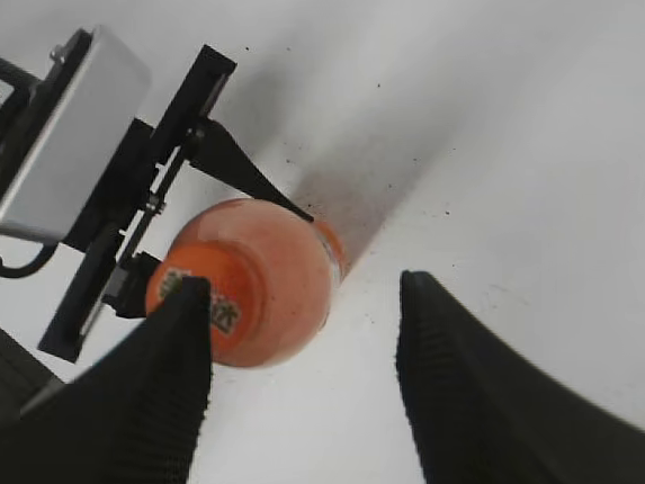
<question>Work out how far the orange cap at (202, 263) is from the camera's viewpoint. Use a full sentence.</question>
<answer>The orange cap at (202, 263) appears at a camera distance of 14.2 centimeters.</answer>
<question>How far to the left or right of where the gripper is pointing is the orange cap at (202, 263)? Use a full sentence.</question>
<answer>To be in line with the orange cap at (202, 263), the fingertips should slide 2.6 centimeters to the left.</answer>
